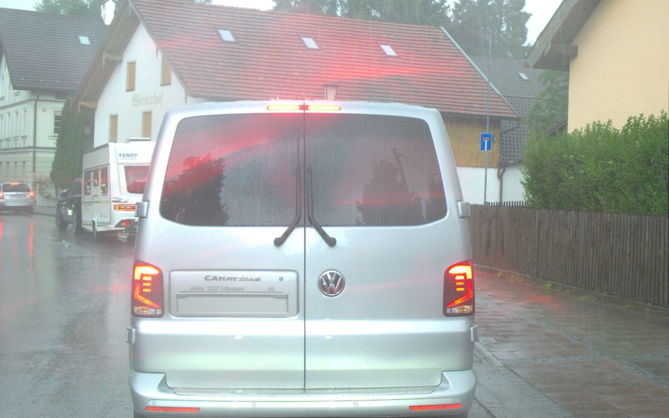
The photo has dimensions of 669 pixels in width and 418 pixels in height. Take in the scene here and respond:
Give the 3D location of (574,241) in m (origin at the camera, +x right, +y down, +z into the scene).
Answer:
(3.28, 0.49, 16.18)

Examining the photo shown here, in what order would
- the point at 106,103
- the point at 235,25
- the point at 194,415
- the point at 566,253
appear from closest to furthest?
the point at 194,415 < the point at 566,253 < the point at 235,25 < the point at 106,103

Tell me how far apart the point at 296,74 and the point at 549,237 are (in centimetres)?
3249

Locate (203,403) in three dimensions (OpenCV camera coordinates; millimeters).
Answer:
(-640, 976, 5915)

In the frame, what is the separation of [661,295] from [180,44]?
37.0 m

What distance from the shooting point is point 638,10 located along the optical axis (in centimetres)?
2139

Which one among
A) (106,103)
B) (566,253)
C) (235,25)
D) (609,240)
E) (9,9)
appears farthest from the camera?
(9,9)

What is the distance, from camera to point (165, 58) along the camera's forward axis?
50718mm

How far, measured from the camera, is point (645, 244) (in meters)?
13.9

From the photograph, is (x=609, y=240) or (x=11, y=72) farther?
(x=11, y=72)

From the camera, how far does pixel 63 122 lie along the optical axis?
70.2 meters

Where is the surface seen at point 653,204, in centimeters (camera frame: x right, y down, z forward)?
(374, 0, 1391)

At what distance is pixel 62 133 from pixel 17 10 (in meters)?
10.2

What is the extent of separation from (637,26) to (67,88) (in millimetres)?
52339

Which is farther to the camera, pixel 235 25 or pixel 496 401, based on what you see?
pixel 235 25

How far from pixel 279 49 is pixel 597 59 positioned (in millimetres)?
29133

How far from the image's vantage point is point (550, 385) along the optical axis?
589cm

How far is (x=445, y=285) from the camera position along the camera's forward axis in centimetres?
602

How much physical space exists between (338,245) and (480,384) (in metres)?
0.98

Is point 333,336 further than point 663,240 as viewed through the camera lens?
No

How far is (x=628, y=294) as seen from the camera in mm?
14217

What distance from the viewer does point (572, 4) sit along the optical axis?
863 inches

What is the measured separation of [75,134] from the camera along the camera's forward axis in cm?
6210
